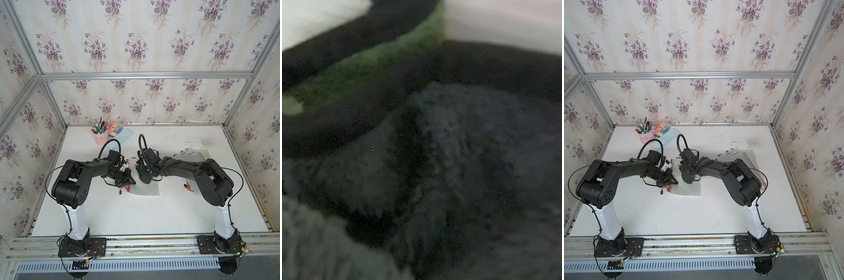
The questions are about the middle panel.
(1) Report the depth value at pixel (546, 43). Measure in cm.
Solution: Its depth is about 10.7 cm.
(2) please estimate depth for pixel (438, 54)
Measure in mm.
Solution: Somewhere near 95 mm.
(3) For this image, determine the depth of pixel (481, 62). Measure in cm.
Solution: Around 9.5 cm.
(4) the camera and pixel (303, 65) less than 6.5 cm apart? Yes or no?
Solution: No
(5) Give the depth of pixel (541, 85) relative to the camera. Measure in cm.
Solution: Looks like 9.3 cm.
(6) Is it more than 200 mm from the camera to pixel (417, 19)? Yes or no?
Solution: No
